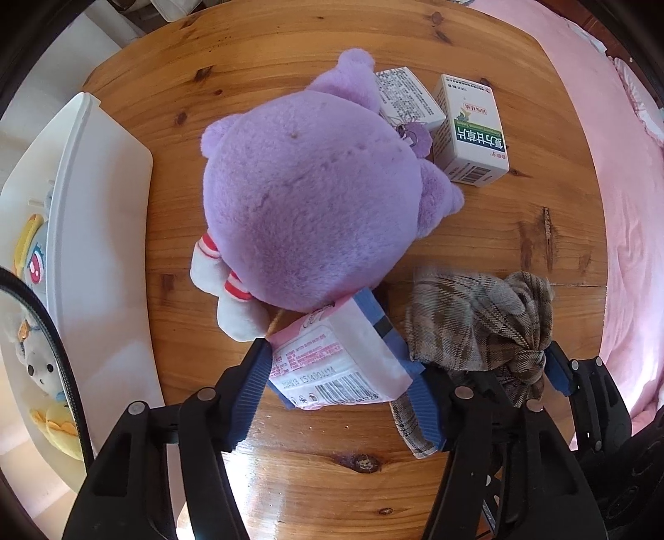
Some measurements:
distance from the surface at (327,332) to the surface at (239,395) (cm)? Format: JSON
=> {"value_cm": 3.9}
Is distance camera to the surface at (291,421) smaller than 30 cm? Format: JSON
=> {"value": true}
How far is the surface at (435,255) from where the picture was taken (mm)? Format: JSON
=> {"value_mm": 144}
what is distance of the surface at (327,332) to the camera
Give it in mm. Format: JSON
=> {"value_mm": 92}
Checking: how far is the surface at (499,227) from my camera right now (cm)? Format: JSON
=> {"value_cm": 14.3}
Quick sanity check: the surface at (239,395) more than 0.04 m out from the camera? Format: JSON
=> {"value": true}
